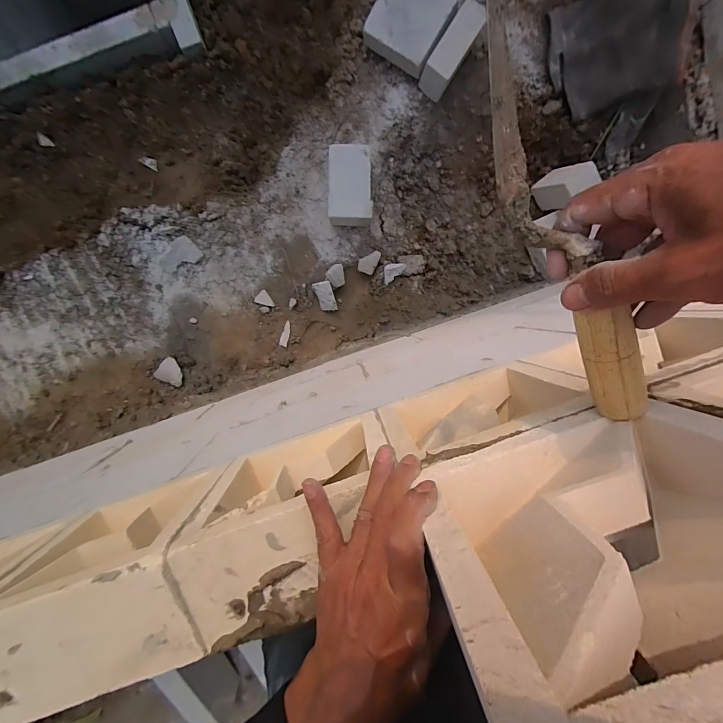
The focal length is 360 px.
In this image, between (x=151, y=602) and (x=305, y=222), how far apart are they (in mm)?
917

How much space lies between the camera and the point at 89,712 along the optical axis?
1293 millimetres

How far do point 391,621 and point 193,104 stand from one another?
1360 mm

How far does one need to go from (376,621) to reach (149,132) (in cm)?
136.6

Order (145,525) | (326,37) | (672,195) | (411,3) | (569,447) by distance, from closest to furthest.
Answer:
1. (672,195)
2. (569,447)
3. (145,525)
4. (411,3)
5. (326,37)

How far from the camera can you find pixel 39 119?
3.304 feet

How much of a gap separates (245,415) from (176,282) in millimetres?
502

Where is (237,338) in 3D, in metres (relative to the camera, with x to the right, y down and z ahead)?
(-0.356, -0.065, 1.025)

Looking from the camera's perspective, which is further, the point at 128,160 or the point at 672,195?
the point at 128,160

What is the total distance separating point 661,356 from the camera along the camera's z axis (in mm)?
401

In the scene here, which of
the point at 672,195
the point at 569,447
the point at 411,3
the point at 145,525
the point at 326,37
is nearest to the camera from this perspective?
the point at 672,195

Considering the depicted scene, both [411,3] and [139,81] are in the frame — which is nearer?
[411,3]

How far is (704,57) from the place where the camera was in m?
0.903

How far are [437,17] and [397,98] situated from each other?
0.186m

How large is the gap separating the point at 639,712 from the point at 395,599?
0.139 metres

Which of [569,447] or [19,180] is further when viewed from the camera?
[19,180]

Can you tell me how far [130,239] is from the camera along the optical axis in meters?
0.936

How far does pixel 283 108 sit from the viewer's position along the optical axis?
1060 mm

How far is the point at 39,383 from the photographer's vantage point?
96.1 cm

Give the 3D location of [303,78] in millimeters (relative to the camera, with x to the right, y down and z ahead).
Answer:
(-169, -825, 1038)

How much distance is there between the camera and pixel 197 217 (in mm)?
952

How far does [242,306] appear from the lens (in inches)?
40.20

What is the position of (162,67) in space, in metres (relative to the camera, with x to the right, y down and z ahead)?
(-0.576, -0.847, 1.030)
